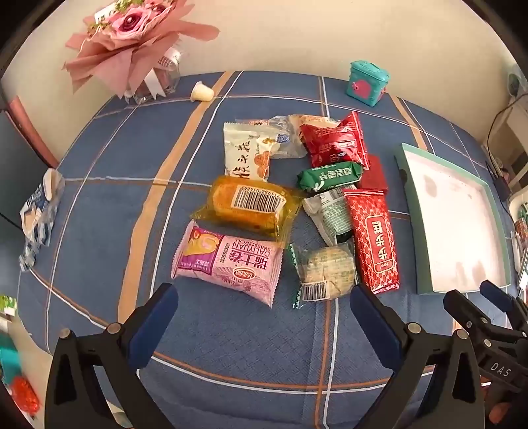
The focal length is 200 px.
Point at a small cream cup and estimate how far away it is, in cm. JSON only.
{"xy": [201, 92], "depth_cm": 31.4}
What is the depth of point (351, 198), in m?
0.19
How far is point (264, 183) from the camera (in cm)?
19.6
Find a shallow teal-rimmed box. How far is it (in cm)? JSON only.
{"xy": [409, 197], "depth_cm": 22.6}
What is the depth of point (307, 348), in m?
0.17
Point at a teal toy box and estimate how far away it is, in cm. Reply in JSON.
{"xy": [366, 82], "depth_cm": 29.4}
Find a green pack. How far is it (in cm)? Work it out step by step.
Pixel: (328, 174)
Opposite edges: (326, 165), (333, 189)
Apparent size = sqrt((333 - 326)^2 + (189 - 165)^2) = 25 px
Actual size ≈ 2.7 cm
Depth = focal length * actual size / apparent size = 200 * 2.7 / 25 = 21.6 cm
